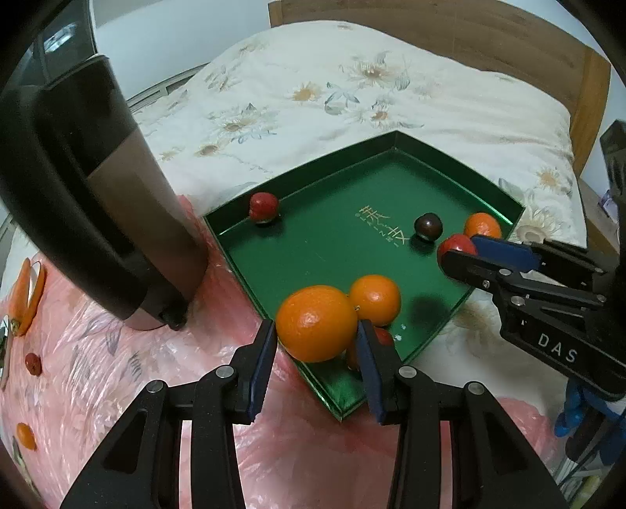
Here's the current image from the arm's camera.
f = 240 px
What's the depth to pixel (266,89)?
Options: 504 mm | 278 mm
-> 504 mm
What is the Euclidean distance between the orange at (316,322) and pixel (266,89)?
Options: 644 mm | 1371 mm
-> 644 mm
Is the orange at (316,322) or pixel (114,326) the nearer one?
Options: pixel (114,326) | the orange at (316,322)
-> the orange at (316,322)
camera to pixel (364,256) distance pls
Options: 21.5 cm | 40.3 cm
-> 21.5 cm
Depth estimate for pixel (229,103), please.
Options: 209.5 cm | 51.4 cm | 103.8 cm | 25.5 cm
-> 51.4 cm
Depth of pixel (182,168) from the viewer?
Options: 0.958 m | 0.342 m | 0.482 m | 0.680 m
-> 0.342 m
